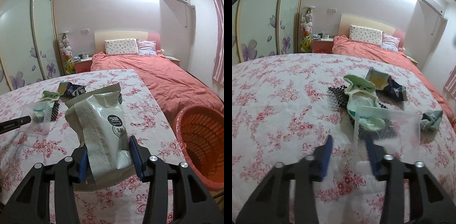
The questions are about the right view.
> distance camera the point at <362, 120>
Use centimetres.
14.7 centimetres.
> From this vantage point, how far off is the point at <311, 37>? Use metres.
1.586 metres.
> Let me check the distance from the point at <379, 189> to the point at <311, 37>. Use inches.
87.8 inches.
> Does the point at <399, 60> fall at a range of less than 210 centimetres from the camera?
Yes.
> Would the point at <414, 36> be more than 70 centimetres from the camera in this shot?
Yes.
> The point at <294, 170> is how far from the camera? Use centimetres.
6.4 centimetres.
